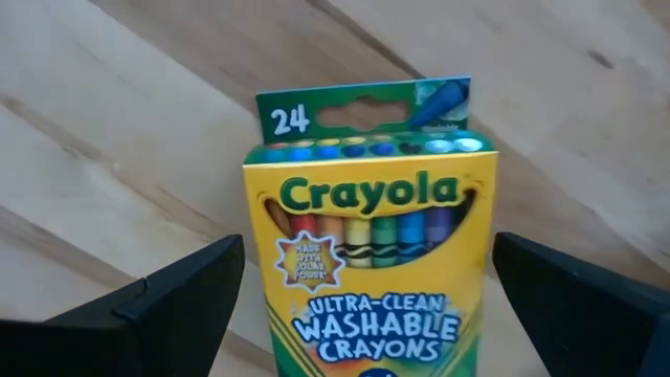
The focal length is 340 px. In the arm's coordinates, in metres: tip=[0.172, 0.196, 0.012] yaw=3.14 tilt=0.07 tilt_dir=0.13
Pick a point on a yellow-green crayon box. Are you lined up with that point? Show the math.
Yellow-green crayon box: pixel (371, 199)
Where the gripper would land: (372, 248)
Offset right in the picture ≈ -0.001 m
Offset up in the picture ≈ 0.019 m
Picture right, in the arm's axes = (cos(yaw), sin(yaw)) = (cos(3.14), sin(3.14)) = (-1.000, 0.002)
Picture up, in the arm's axes = (-sin(yaw), cos(yaw)) = (-0.002, -1.000)
Move = offset right · picture right + offset up · picture up = -0.001 · (-1.000, 0.002) + 0.019 · (-0.002, -1.000) = (0.001, -0.019) m
Goal = tip + move = (0.172, 0.196) + (0.001, -0.019) = (0.173, 0.177) m
Distance to move = √(0.001² + (-0.019)²) = 0.019 m
Lined up (within 0.02 m)? 0.019 < 0.02, so yes
